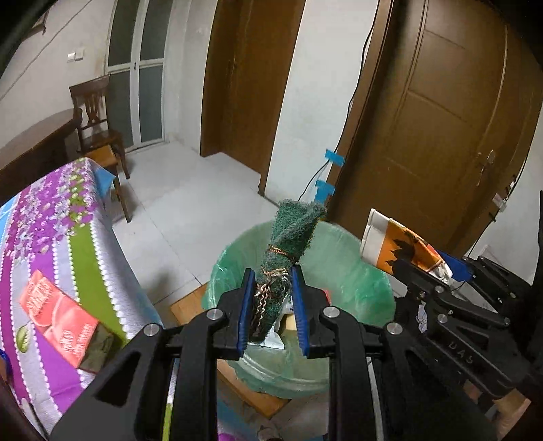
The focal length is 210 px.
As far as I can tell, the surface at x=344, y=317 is 7.1 centimeters from the camera.
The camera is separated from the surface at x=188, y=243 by 112.1 centimeters.
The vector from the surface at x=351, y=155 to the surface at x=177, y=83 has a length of 193.5 centimeters.
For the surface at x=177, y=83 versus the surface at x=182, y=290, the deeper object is the surface at x=177, y=83.
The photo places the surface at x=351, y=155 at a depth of 107.0 centimeters.
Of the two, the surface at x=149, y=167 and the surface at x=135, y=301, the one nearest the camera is the surface at x=135, y=301.
